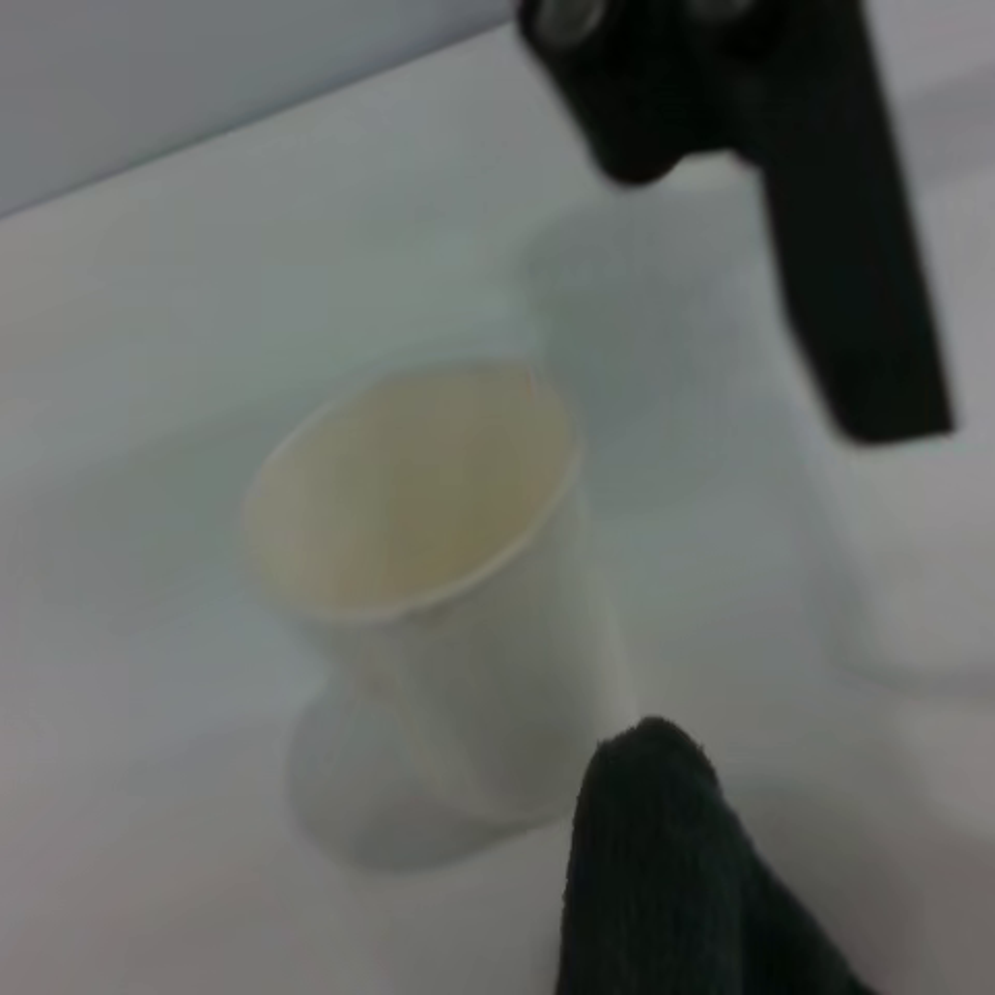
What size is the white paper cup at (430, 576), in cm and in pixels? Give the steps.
Physical size: about 9.9 cm
Opposite edges: (391, 378), (478, 817)
Apparent size = sqrt((478 - 391)^2 + (817 - 378)^2) = 448 px
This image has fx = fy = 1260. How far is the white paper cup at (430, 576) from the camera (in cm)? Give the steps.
Distance = focal length * physical size / apparent size = 1260 * 9.9 / 448 = 27.8 cm
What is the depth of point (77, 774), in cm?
33.3
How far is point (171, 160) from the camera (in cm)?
65.8
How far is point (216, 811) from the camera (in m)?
0.31
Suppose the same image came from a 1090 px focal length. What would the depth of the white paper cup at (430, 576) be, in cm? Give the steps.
Distance = focal length * physical size / apparent size = 1090 * 9.9 / 448 = 24.1 cm
